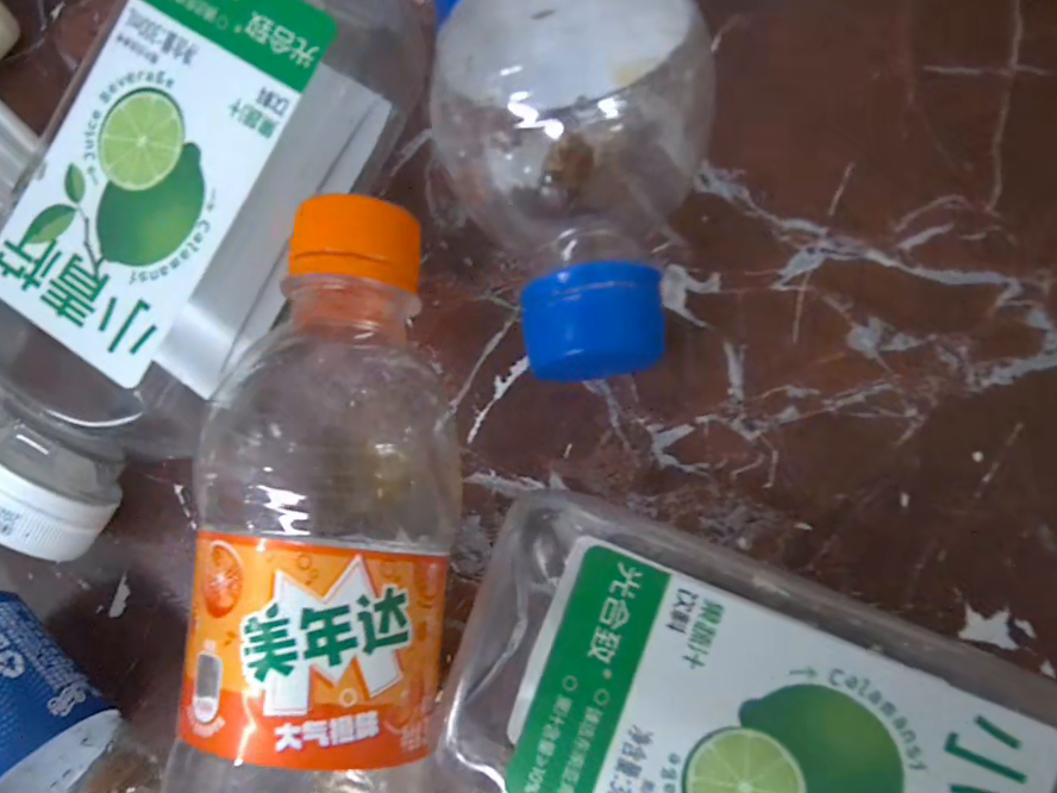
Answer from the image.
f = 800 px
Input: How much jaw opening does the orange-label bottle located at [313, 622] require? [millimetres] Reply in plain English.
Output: From the image, the width of the orange-label bottle located at [313, 622] is estimated at 52 mm.
